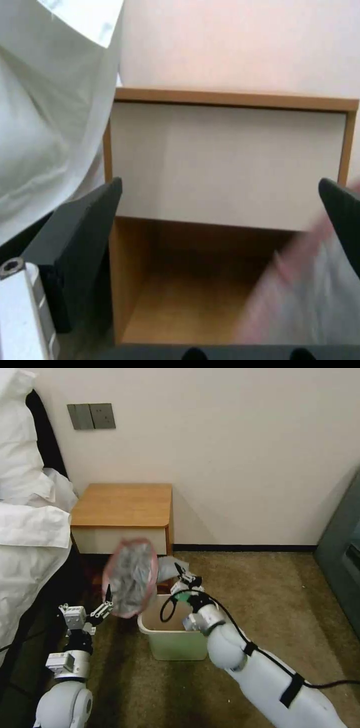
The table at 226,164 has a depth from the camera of 388 mm.
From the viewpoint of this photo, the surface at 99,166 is 447 mm away.
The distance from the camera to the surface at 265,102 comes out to 339 mm.
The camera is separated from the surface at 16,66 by 240 mm.
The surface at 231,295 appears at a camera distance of 615 mm.
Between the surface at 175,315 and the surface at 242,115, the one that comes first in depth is the surface at 242,115.
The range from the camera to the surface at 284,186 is 381 mm.
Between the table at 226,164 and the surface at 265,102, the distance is 92 mm.
